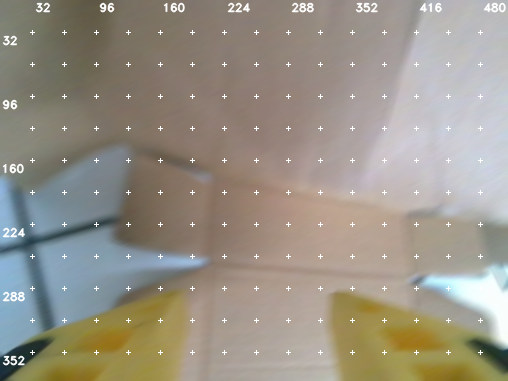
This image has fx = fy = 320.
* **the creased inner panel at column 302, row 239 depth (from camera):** 19.4 centimeters.
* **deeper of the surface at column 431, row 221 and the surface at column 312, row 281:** The surface at column 431, row 221.
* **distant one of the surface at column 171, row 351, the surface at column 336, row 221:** The surface at column 336, row 221.
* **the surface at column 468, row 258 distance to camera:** 24.5 centimeters.
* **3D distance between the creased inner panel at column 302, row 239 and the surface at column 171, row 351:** 12.7 centimeters.
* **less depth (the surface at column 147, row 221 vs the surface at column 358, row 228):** The surface at column 147, row 221.
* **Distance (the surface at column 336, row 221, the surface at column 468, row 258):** 12.4 centimeters.
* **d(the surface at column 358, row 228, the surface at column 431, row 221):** 7.2 centimeters.
